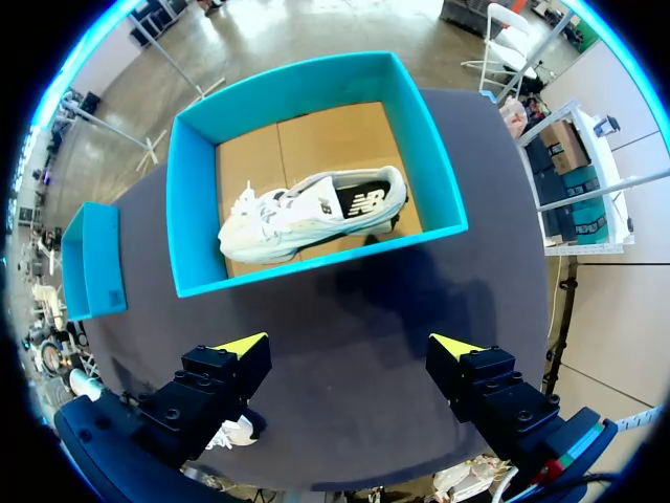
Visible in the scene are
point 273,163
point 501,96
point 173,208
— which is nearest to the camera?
point 173,208

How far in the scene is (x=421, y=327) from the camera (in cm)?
36.3

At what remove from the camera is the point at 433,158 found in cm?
24.5

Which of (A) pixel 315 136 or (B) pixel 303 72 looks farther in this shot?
(A) pixel 315 136

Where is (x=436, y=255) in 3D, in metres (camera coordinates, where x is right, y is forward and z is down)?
(0.150, 0.363, -0.005)

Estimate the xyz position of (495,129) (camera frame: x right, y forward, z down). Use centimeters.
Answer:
(34.1, 36.6, -30.0)

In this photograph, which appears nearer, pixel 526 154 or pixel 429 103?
pixel 429 103

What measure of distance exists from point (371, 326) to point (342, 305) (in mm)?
61

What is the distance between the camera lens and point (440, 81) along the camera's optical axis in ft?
3.745

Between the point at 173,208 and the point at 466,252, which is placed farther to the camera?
the point at 466,252

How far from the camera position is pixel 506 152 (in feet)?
1.199

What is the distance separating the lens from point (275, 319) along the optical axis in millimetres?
362

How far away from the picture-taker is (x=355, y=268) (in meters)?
0.363

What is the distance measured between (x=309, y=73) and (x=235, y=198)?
0.255 m

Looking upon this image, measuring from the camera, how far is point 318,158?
14.14 inches

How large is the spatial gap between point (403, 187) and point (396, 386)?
0.348 meters

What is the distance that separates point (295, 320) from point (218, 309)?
6.29 inches

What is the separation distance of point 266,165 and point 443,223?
12.42 inches

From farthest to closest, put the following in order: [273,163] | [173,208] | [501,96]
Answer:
[501,96] > [273,163] > [173,208]

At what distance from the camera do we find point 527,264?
0.364 metres

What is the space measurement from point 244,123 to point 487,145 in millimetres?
500

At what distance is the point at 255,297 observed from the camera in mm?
362

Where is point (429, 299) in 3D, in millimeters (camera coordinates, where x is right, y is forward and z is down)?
(140, 363, 72)
